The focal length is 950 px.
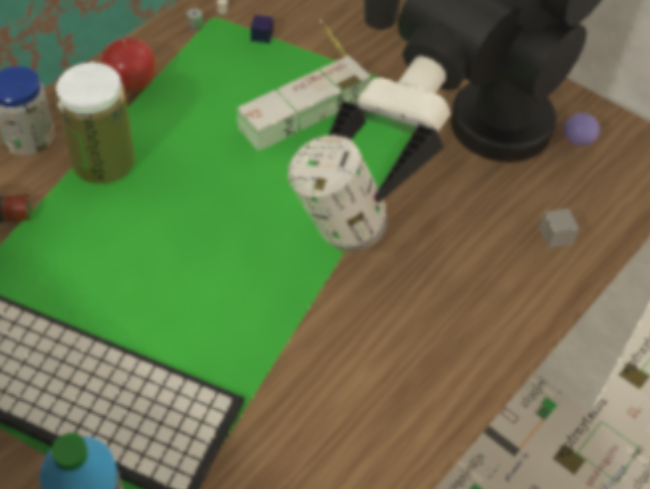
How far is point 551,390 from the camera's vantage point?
75.96 inches

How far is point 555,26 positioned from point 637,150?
25.3cm

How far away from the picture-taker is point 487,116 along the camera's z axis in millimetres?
1245

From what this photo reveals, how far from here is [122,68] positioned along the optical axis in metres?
1.257

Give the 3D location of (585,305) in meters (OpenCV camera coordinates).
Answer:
(0.299, 0.068, 1.138)

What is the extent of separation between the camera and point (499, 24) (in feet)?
3.521

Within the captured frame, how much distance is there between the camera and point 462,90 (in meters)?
1.292

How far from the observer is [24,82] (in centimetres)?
117.0

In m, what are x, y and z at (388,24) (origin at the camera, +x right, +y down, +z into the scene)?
(0.095, -0.327, 1.408)

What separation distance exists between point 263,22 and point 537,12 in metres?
0.428

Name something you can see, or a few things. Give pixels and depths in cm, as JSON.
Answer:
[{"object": "jar", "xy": [338, 193], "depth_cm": 99.1}, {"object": "box", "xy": [301, 102], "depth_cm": 125.8}, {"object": "keyboard", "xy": [76, 390], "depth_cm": 101.9}]

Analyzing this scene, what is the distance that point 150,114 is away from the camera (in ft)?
4.230

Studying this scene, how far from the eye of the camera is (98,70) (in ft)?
3.708
